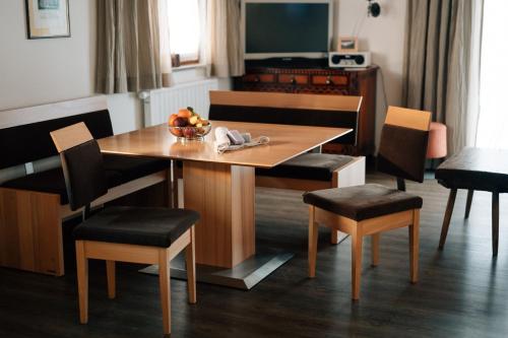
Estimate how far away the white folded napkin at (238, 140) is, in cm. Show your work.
Edge pixels: (214, 139), (269, 139)
Real span ≈ 27.7 cm
Span in the image = 269 − 214 = 55 px
Focal length ≈ 720 px
Distance from the camera = focal length × real span / span in the image = 720 × 27.7 / 55 = 362.6 cm
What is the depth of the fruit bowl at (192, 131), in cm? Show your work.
Edge pixels: (170, 133), (211, 128)
Real span ≈ 22.0 cm
Span in the image = √((211 − 170)² + (133 − 128)²) = 41 px
Distance from the camera = focal length × real span / span in the image = 720 × 22.0 / 41 = 386.3 cm
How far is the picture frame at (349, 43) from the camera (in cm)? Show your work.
Edge pixels: (337, 44), (358, 44)
Real span ≈ 17.7 cm
Span in the image = 358 − 337 = 21 px
Distance from the camera = focal length × real span / span in the image = 720 × 17.7 / 21 = 606.9 cm
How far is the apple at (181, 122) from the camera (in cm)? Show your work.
Edge pixels: (174, 122), (188, 122)
Real span ≈ 7.5 cm
Span in the image = 188 − 174 = 14 px
Distance from the camera = focal length × real span / span in the image = 720 × 7.5 / 14 = 385.7 cm
